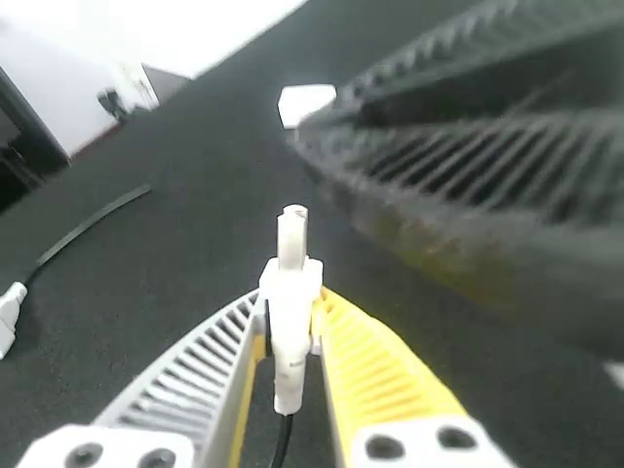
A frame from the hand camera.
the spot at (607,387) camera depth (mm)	222
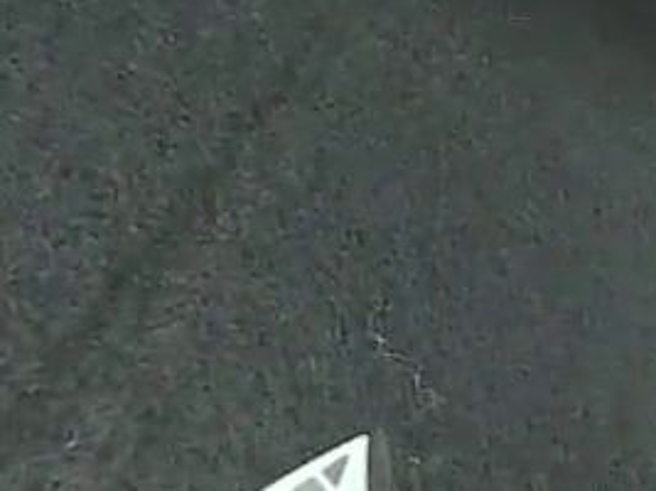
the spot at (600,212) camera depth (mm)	251
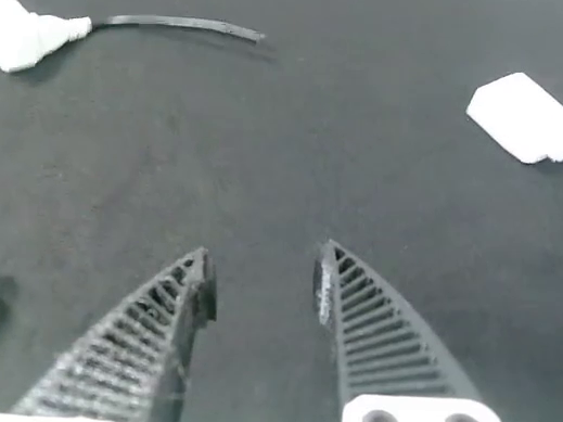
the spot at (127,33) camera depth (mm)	318
